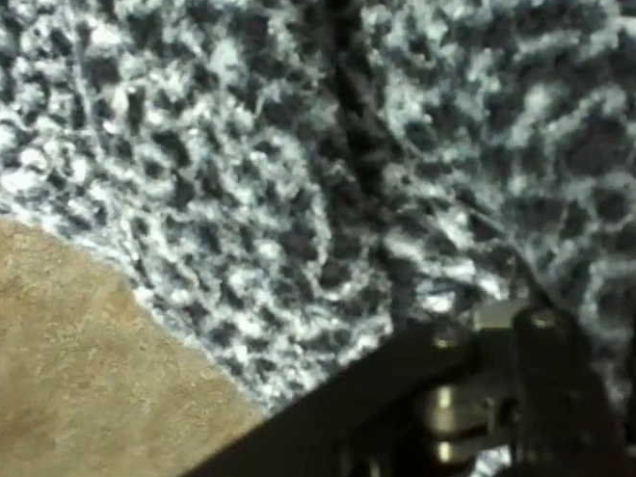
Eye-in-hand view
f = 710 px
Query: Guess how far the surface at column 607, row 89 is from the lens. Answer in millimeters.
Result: 135 mm.
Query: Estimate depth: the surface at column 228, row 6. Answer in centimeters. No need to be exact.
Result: 16 cm.
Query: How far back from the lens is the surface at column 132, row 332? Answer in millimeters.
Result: 1907 mm.
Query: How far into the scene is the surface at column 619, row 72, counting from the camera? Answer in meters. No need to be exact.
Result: 0.13 m.
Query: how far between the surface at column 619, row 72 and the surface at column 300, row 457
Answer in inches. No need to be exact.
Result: 4 in.
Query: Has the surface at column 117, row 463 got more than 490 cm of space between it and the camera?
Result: No.
